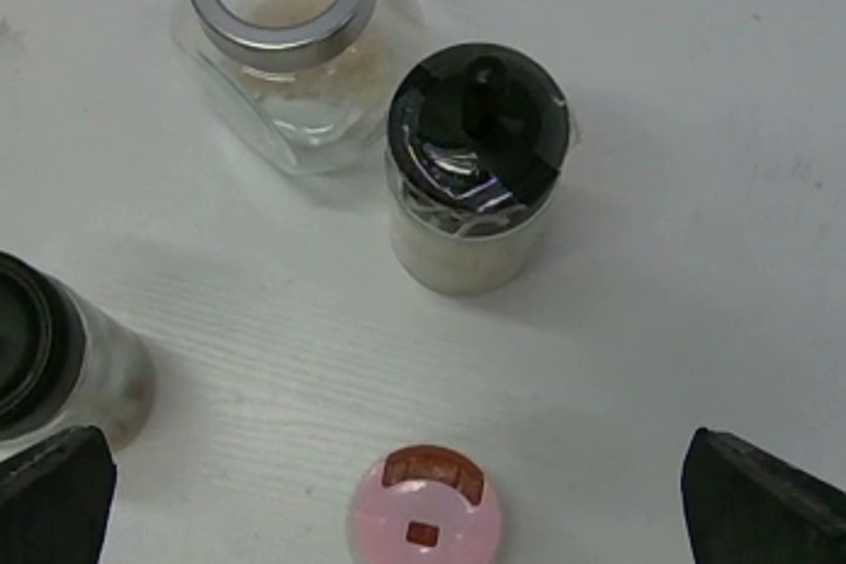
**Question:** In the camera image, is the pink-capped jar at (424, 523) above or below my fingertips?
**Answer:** below

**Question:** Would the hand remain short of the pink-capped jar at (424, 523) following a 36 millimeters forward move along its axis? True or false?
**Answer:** true

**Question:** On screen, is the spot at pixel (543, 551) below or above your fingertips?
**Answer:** below

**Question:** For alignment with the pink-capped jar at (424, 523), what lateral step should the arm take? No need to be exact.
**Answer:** right 10 millimeters

